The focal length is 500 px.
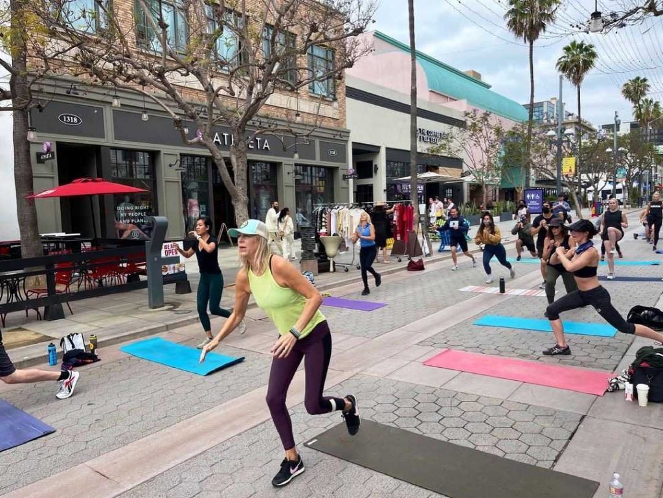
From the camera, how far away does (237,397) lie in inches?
200

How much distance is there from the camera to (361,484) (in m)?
3.37

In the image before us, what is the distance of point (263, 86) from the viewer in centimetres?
1050

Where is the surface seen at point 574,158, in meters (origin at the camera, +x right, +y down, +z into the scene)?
(16.78, -6.21, 34.28)

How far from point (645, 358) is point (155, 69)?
31.3 feet

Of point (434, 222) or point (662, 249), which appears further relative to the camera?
point (434, 222)

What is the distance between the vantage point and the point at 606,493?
3.14 meters

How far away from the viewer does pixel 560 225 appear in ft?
23.2

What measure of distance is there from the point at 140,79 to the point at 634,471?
10547 millimetres

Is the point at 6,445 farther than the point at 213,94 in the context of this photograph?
No

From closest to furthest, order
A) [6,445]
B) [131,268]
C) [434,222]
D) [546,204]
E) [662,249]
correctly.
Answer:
1. [6,445]
2. [546,204]
3. [131,268]
4. [662,249]
5. [434,222]

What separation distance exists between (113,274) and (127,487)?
27.0 feet

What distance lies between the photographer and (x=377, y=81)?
1508 inches

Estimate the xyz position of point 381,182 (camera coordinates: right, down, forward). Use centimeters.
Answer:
(297, -400, 2980)

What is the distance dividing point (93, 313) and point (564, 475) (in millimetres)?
8533

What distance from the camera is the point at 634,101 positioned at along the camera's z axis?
53250 millimetres

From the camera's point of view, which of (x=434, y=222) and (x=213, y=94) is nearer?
(x=213, y=94)

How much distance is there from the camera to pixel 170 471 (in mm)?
3678

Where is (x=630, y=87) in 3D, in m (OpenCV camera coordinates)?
(31.65, -17.04, 52.50)

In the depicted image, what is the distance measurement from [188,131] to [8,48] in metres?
9.78

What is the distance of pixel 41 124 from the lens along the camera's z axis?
14148 millimetres

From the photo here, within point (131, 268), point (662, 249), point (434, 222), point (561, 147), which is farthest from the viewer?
point (561, 147)

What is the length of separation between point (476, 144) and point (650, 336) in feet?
101
